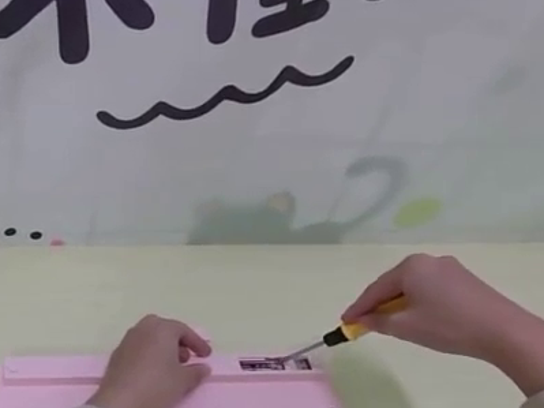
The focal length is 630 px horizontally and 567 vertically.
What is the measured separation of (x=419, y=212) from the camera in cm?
69.8

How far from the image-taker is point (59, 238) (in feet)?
1.967

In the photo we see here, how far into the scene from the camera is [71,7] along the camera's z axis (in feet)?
1.398

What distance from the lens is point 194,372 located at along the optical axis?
47.6 centimetres

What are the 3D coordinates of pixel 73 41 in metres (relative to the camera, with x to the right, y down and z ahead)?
(-0.136, -0.127, 0.444)

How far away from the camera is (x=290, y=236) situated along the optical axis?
0.669 meters

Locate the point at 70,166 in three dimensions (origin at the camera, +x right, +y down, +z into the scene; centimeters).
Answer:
(-16.7, -3.9, 53.0)

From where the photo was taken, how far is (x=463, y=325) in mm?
414

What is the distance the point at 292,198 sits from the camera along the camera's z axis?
0.641 meters

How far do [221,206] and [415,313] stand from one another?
0.802 feet

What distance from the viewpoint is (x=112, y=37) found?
1.485 feet

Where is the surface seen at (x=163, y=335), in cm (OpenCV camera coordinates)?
(-7.4, 10.3, 44.6)

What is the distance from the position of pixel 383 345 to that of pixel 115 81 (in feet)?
1.078

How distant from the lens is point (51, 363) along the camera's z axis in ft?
1.528
